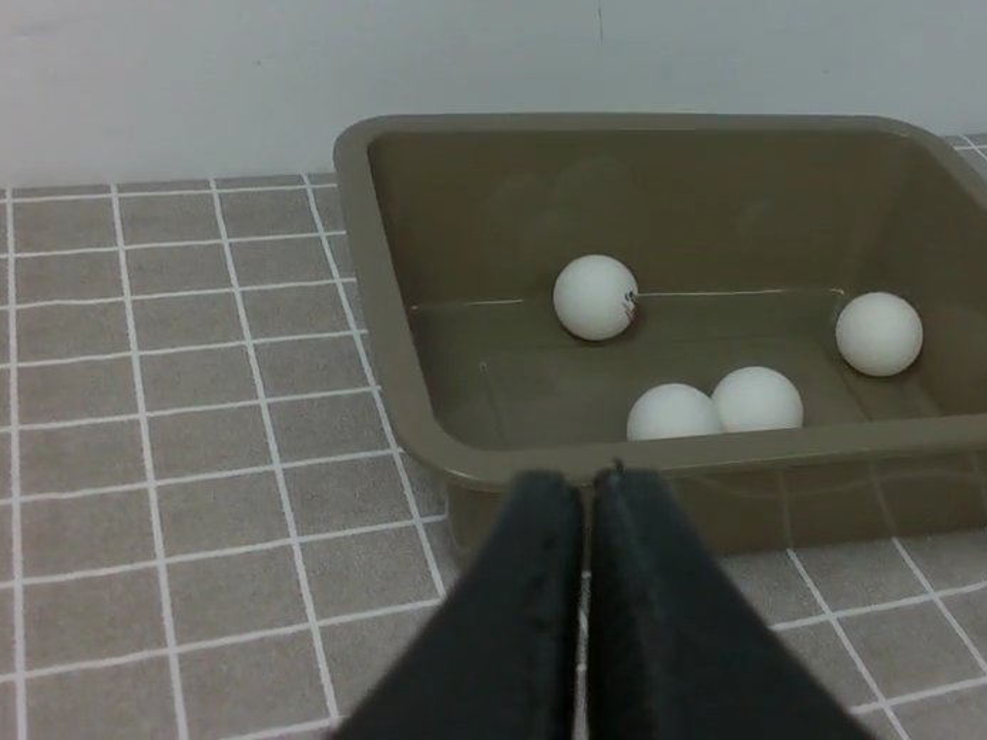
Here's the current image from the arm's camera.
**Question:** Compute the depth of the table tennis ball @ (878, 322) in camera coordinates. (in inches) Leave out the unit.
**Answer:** 23.5

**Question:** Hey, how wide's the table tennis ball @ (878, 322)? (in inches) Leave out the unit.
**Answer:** 1.5

